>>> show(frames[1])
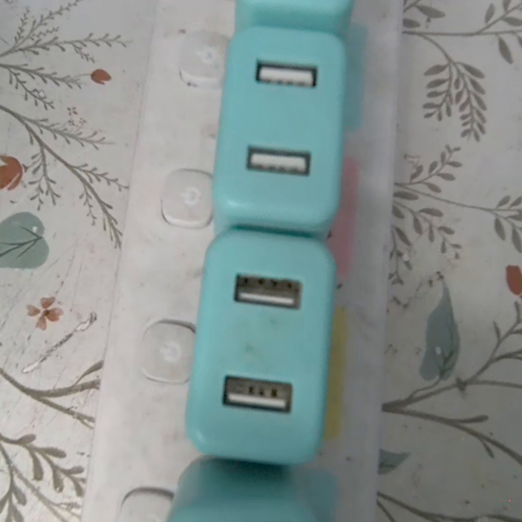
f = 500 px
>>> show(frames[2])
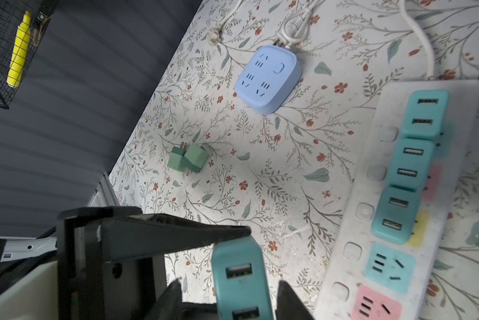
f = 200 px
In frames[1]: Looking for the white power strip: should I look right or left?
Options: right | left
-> left
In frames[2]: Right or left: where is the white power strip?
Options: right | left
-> right
